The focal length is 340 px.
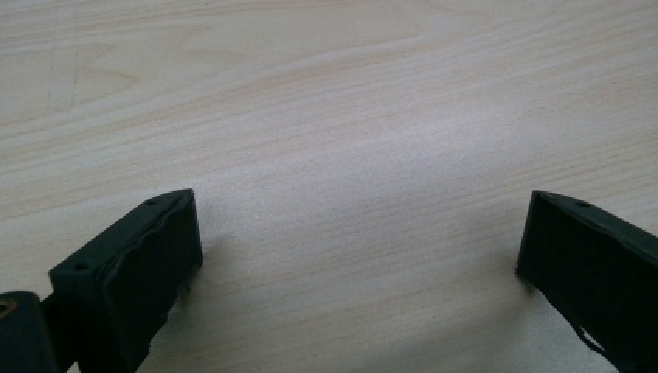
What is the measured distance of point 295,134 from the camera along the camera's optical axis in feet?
0.466

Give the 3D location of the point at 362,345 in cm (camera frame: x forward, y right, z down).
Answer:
(11.5, 1.1, 5.4)

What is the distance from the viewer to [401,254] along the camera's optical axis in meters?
0.126

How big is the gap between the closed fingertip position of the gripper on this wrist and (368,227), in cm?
1.9

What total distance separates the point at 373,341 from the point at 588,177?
0.367 feet

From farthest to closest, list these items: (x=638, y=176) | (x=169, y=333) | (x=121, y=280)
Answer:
1. (x=638, y=176)
2. (x=169, y=333)
3. (x=121, y=280)

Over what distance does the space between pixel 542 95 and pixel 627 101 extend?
0.040 metres

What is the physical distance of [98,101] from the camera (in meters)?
0.145

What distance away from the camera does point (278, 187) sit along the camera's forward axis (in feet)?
0.440

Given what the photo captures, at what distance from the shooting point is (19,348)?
4.9cm

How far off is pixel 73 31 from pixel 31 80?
1.19 inches

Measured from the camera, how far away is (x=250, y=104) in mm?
147

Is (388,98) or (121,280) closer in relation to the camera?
(121,280)

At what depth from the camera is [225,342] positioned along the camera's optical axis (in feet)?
0.374

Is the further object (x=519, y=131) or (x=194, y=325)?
(x=519, y=131)

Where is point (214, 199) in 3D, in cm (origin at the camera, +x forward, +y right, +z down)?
(13.2, -4.5, 0.5)

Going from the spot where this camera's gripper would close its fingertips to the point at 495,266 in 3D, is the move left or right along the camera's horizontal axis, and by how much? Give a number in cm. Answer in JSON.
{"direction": "right", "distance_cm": 5.3}

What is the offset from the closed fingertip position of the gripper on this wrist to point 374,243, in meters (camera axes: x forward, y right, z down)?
(0.014, 0.008, 0.014)

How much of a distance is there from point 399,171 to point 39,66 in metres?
0.167

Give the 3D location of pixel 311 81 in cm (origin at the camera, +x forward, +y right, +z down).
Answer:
(15.2, -0.8, -4.7)

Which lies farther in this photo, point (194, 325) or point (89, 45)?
point (89, 45)

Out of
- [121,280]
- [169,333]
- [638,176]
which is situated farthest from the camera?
[638,176]

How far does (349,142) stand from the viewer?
141 millimetres

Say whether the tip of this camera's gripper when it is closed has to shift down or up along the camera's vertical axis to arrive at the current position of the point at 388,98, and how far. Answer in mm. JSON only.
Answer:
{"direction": "up", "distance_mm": 46}

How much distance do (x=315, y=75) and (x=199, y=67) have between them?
0.174ft

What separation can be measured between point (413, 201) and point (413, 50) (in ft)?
0.247

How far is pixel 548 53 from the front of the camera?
162mm
